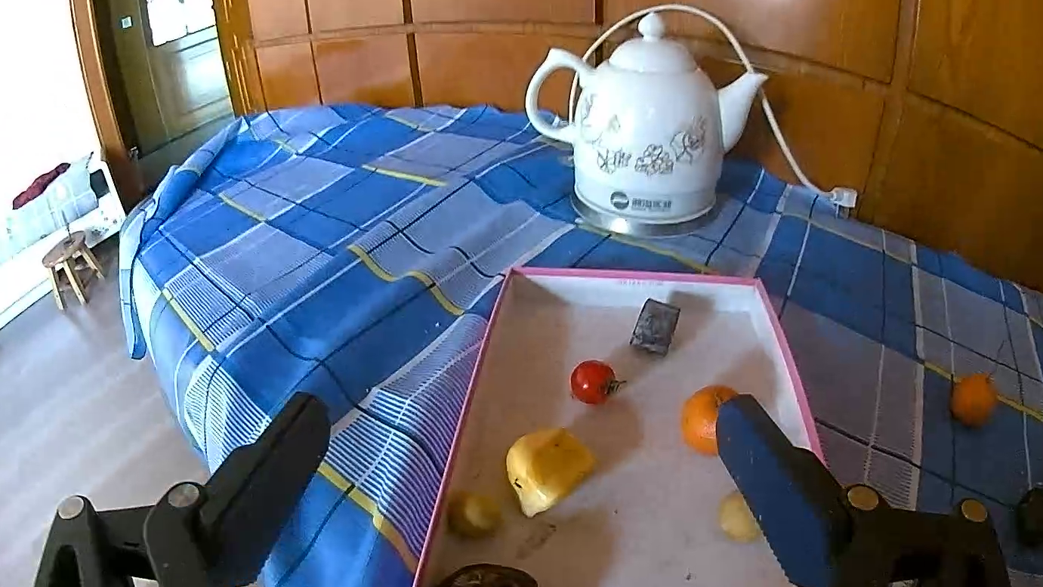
**Question:** Moving the blue checked cloth at pixel (284, 248) toward the tomato at pixel (594, 381): is that a move to the left or to the right in this view?
**Answer:** right

**Question:** Direction in the image for moving the blue checked cloth at pixel (284, 248) to the white kettle at pixel (649, 136)? Answer up or down.
**Answer:** up

**Question:** Across the image, toward the blue checked cloth at pixel (284, 248), which way does the orange at pixel (699, 412) need to go? Left or right?
**Answer:** left

**Question:** Judging by depth from the camera, is the orange at pixel (699, 412) farther or closer than the white kettle at pixel (649, 136)?
**Answer:** closer

**Question:** In camera depth, does carrying the blue checked cloth at pixel (284, 248) to the orange at pixel (699, 412) take it farther from the lens or closer to the lens?
**Answer:** closer

**Question:** Quick one: in the image, is the blue checked cloth at pixel (284, 248) right of the white kettle at pixel (649, 136) or left of it?
**Answer:** left

